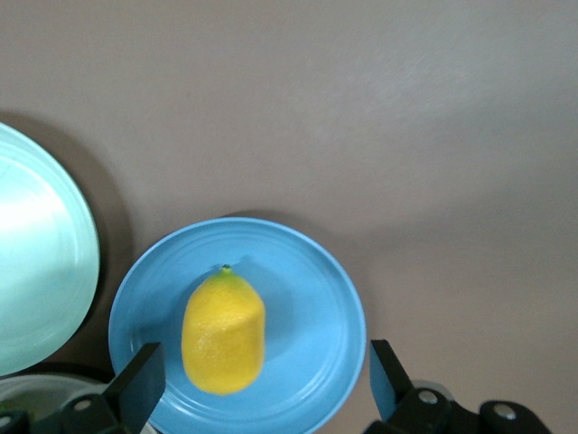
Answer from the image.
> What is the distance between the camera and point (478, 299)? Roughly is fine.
0.30 meters.
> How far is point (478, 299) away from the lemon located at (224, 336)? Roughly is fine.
0.21 meters.
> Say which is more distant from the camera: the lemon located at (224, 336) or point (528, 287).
Point (528, 287).
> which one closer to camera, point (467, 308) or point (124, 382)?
Point (124, 382).
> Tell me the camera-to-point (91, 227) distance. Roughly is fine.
0.26 meters.
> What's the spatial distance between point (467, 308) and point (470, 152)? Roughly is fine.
0.13 meters.
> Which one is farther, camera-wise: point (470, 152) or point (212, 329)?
Point (470, 152).
